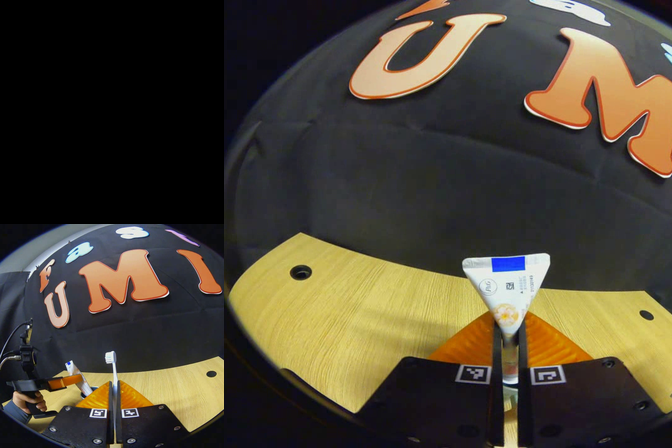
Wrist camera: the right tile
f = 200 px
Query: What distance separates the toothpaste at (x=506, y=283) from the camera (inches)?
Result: It's about 4.6in away.
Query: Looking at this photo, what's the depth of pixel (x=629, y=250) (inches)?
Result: Its depth is about 12.9in.
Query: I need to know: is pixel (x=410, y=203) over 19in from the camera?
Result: no
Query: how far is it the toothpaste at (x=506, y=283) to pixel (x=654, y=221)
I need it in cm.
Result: ~48.2cm
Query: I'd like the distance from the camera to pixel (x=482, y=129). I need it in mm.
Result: Roughly 294mm.
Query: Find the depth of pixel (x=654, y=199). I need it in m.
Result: About 0.262m.
